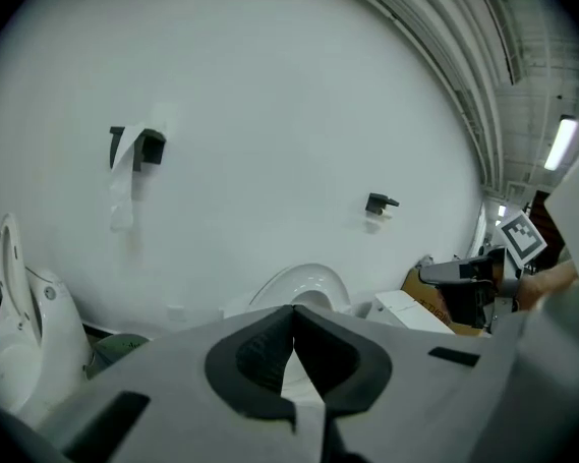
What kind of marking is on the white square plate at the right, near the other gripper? Black-and-white square code
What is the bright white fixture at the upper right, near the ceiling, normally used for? Lighting
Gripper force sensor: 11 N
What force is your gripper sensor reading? My gripper force sensor reads 11 N.
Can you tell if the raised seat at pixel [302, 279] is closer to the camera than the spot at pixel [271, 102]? Yes
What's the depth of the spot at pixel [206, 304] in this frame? Approximately 644 mm.
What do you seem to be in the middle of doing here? Working in a mock bathroom
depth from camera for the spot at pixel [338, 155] The depth is 652 mm.
